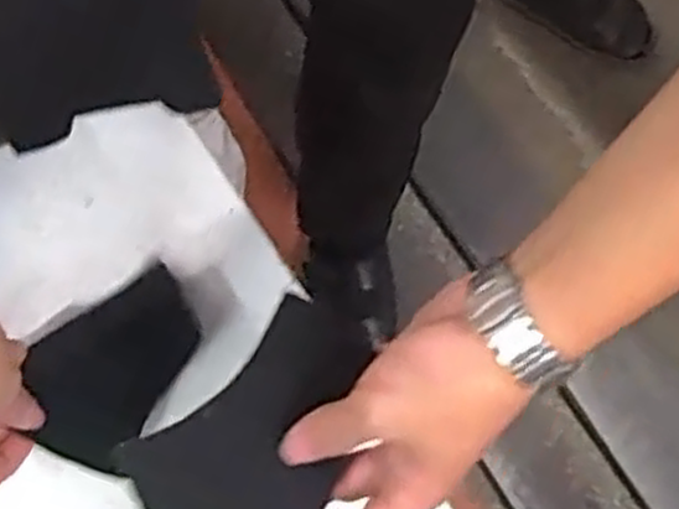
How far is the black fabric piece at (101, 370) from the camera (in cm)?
56.0
